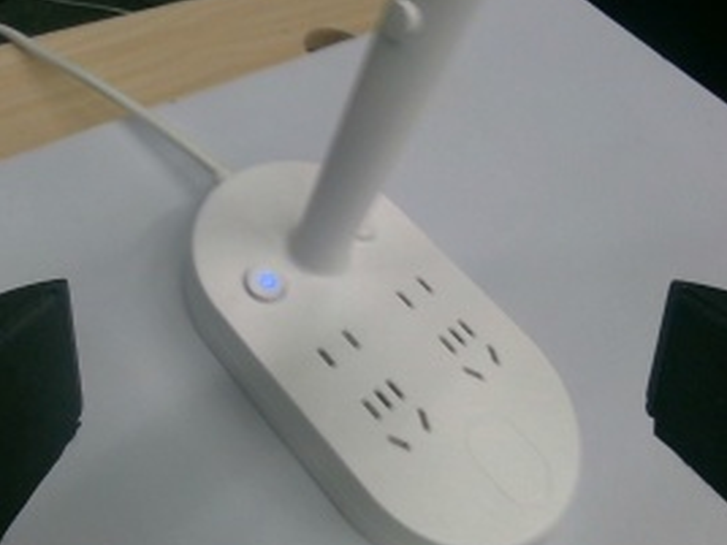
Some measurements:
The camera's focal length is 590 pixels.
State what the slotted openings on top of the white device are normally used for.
They are normally used for plugging in electrical devices to give them power.
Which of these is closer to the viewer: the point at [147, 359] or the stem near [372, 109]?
the stem near [372, 109]
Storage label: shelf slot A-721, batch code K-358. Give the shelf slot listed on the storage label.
The shelf slot is A-721.
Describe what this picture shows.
A white, oval-shaped power strip with several sockets, a lit blue button and an upright post sits on a pale surface, with dark gripper fingers at the left and right edges.
